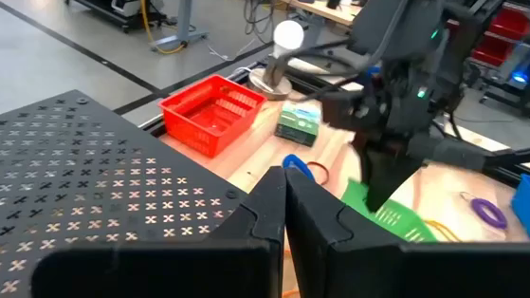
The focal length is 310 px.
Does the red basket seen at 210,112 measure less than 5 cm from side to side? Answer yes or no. no
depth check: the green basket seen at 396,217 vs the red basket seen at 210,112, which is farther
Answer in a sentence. Of the green basket seen at 396,217 and the red basket seen at 210,112, the one with the larger depth is the red basket.
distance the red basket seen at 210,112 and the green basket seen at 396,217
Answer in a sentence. Measured in 3D, the distance from the red basket seen at 210,112 to the green basket seen at 396,217 is 0.343 m.
